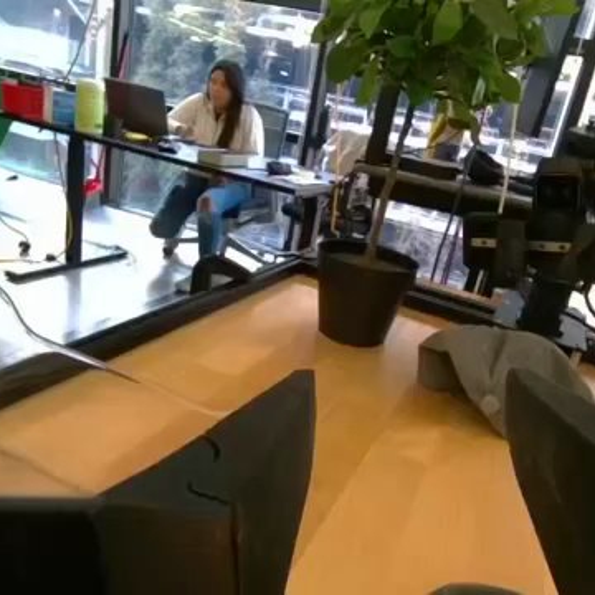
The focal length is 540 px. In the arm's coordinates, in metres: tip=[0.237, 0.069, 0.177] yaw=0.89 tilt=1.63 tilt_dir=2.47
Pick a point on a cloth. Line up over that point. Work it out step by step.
Cloth: pixel (470, 356)
Where the gripper would land: below the image
Gap right in the image ≈ 0.130 m
Gap up in the image ≈ 0.356 m
Image right, in the arm's axes = (cos(yaw), sin(yaw)) = (cos(0.89), sin(0.89)) = (0.629, 0.777)
Image up, in the arm's axes = (-sin(yaw), cos(yaw)) = (-0.777, 0.629)
Move = gap right * image right + gap up * image up = 0.130 * (0.629, 0.777) + 0.356 * (-0.777, 0.629) = (-0.195, 0.325) m
New position = tip + move = (0.237, 0.069) + (-0.195, 0.325) = (0.042, 0.394) m
Distance to move = sqrt((-0.195)^2 + 0.325^2) = 0.379 m
Already lined up (within 0.02 m)? 0.379 >= 0.02, so no
